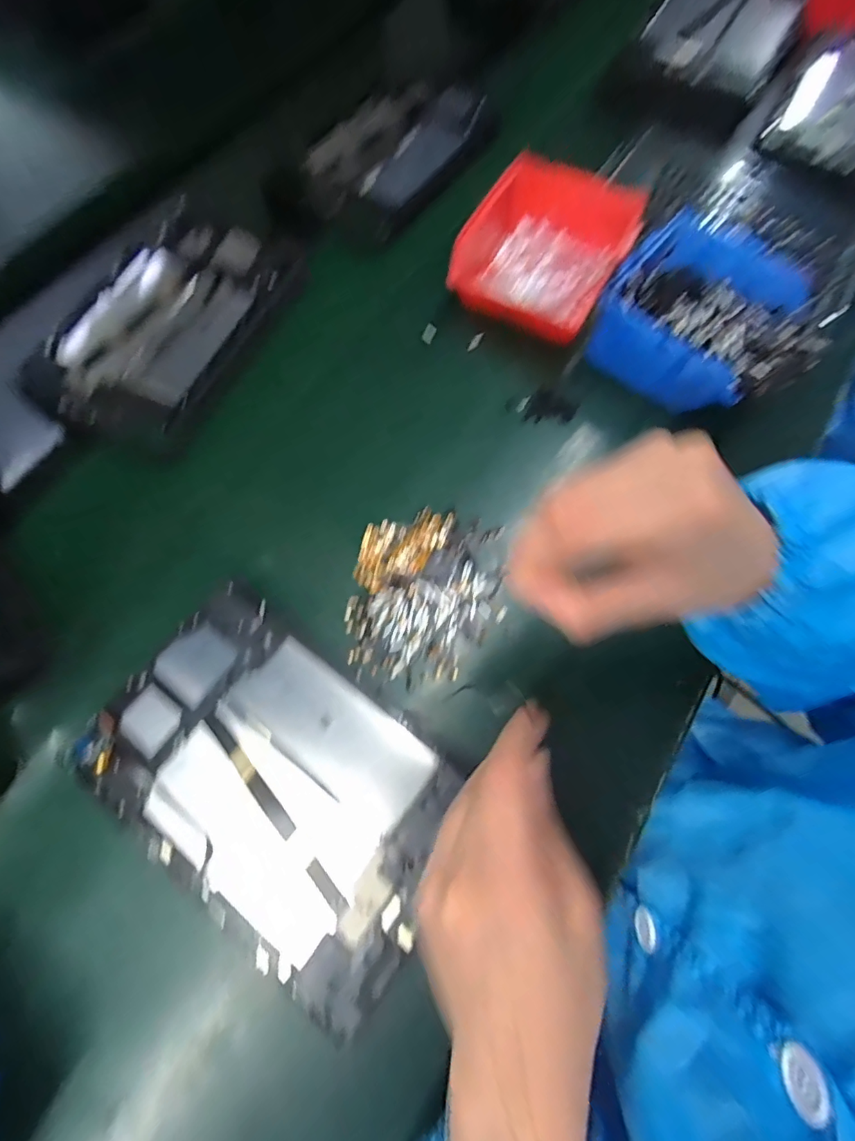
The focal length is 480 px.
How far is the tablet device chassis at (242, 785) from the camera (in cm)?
30.1
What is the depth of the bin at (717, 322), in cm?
39.9
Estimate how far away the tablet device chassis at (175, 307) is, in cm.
42.3
